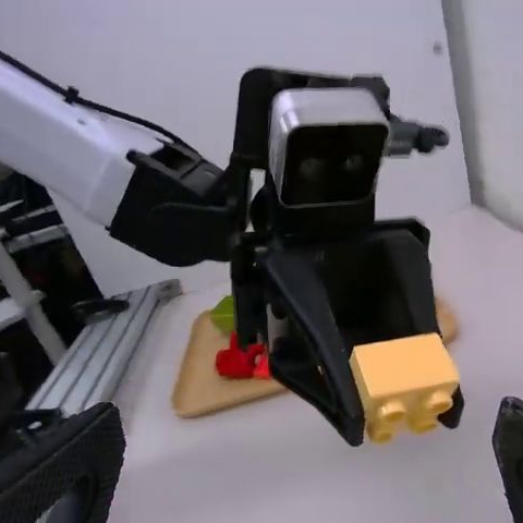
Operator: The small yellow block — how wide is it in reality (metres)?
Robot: 0.034 m
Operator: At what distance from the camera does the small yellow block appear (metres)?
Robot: 0.139 m
